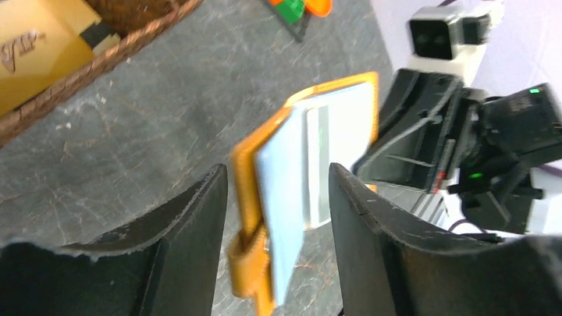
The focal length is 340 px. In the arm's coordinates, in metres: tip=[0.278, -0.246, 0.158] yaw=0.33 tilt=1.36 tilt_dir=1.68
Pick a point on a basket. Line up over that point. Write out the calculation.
Basket: pixel (139, 5)
Going straight down, the gripper lands at: (269, 173)
Offset right in the image ≈ -0.038 m
Offset up in the image ≈ 0.129 m
Image right, in the arm's axes = (cos(yaw), sin(yaw)) = (cos(0.33), sin(0.33)) = (0.946, 0.324)
Image up, in the arm's axes = (-sin(yaw), cos(yaw)) = (-0.324, 0.946)
Move = offset right × image right + offset up × image up = -0.038 × (0.946, 0.324) + 0.129 × (-0.324, 0.946) = (-0.078, 0.110) m
New position = tip + move = (0.278, -0.246) + (-0.078, 0.110) = (0.200, -0.136) m
Length of the move = √((-0.078)² + 0.110²) = 0.135 m
Already lined up (within 0.02 m)? 0.135 ≥ 0.02, so no
